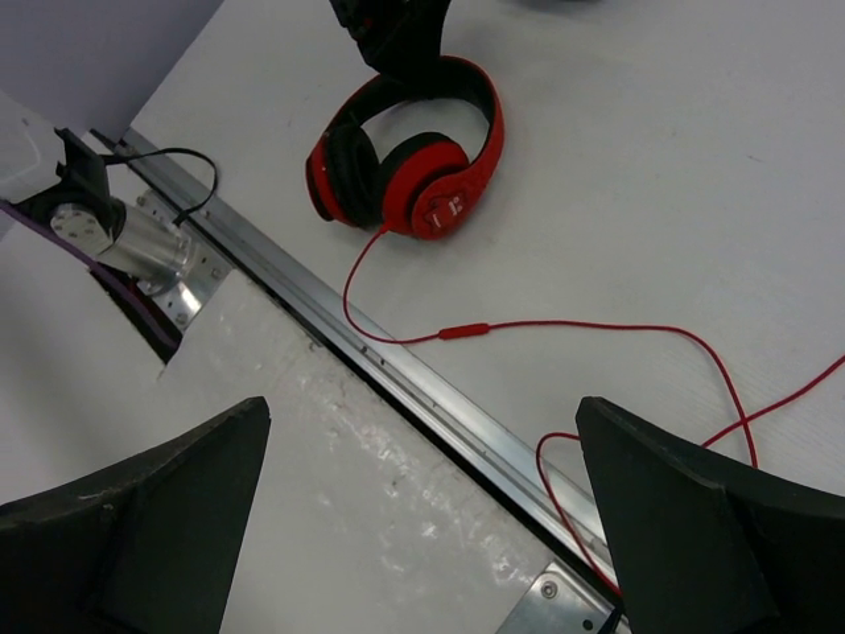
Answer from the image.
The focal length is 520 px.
Measured along the approach axis, the fingertips are short of the headphones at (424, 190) by 258 mm.
